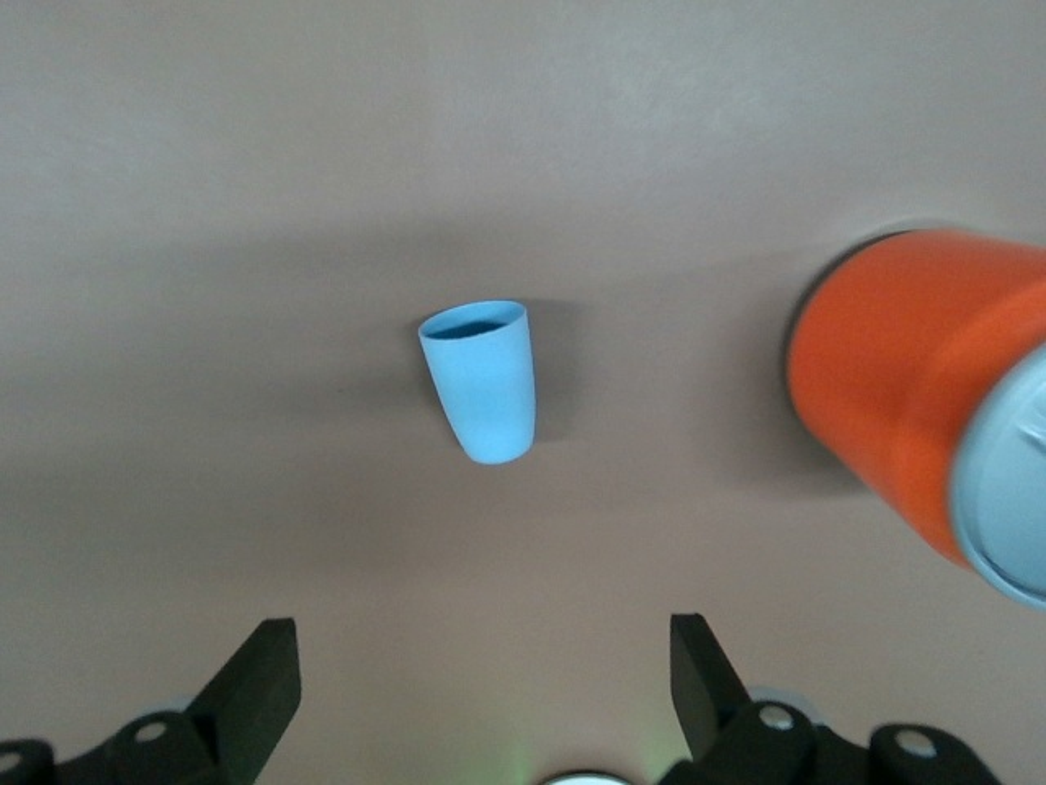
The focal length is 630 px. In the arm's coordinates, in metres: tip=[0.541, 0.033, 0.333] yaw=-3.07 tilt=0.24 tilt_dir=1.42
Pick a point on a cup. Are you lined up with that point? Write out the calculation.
Cup: at (481, 383)
Going straight down, the gripper lands at: (529, 331)
Offset right in the picture ≈ -0.033 m
Offset up in the picture ≈ -0.031 m
Picture right, in the arm's axes = (cos(yaw), sin(yaw)) = (cos(-3.07), sin(-3.07)) = (-0.997, -0.072)
Picture up, in the arm's axes = (-sin(yaw), cos(yaw)) = (0.072, -0.997)
Move = offset right × picture right + offset up × picture up = -0.033 × (-0.997, -0.072) + (-0.031) × (0.072, -0.997) = (0.031, 0.033) m
Target = tip + move = (0.541, 0.033) + (0.031, 0.033) = (0.572, 0.066) m
Length of the move = √(0.031² + 0.033²) = 0.045 m
Lined up (within 0.02 m)? 0.045 ≥ 0.02, so no
